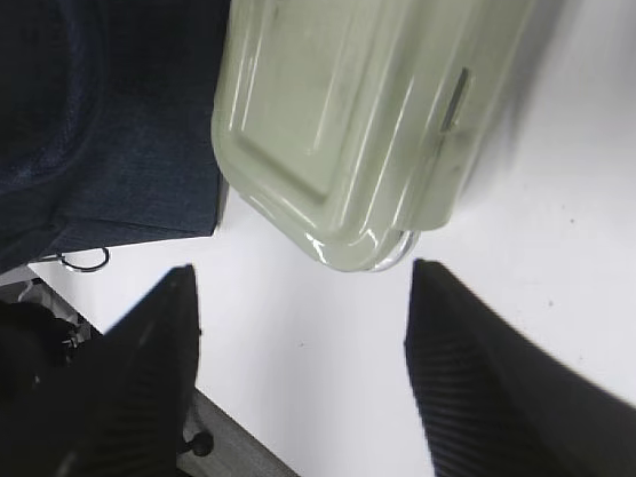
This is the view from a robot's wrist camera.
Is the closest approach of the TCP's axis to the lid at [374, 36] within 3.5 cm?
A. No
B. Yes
A. No

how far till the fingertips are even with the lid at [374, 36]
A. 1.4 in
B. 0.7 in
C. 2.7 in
C. 2.7 in

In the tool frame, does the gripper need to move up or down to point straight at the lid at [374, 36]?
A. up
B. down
A. up

